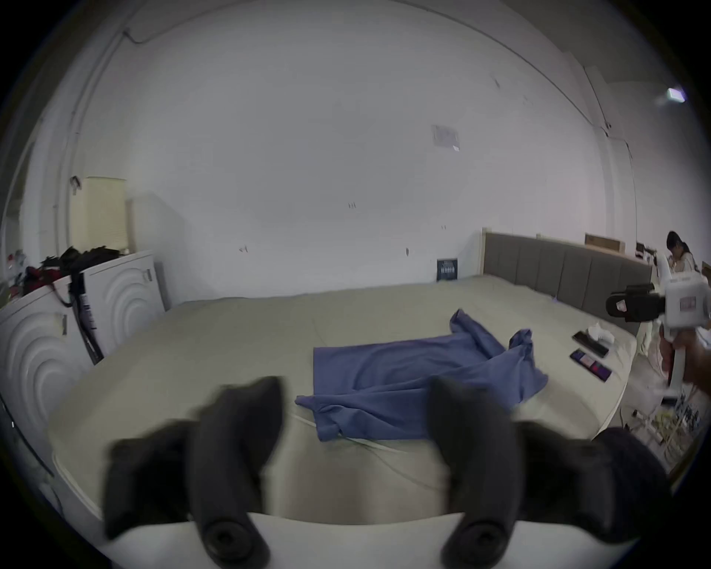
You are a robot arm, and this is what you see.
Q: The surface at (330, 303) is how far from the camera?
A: ~0.979 meters
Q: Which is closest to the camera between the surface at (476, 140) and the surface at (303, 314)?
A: The surface at (303, 314)
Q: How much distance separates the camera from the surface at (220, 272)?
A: ~1.101 meters
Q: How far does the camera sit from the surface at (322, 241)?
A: ~1.174 meters
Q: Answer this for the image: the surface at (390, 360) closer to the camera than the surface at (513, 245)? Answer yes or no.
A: Yes
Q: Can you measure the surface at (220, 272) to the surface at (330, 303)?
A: ~0.725 meters
